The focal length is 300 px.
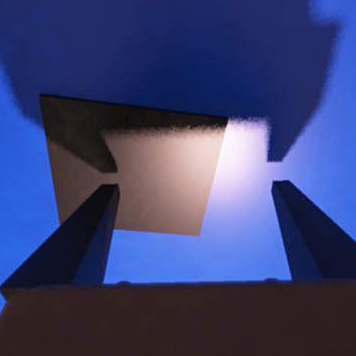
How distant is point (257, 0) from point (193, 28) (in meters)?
0.022

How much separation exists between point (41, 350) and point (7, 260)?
0.151 m

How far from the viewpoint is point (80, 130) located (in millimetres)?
124

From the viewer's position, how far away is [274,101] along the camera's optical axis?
4.55 inches

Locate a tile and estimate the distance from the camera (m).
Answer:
(133, 157), 0.133 m

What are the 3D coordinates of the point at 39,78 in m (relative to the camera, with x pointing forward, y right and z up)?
(0.113, -0.051, 0.037)

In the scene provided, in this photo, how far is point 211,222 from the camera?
0.163 meters

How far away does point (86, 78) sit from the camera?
112mm

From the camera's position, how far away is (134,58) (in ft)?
0.350

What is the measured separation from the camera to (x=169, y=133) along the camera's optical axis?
0.407 ft

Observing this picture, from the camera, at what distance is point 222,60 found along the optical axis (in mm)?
106

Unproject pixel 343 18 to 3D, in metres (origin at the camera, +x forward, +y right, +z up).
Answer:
(0.095, 0.056, 0.054)

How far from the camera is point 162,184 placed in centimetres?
14.3
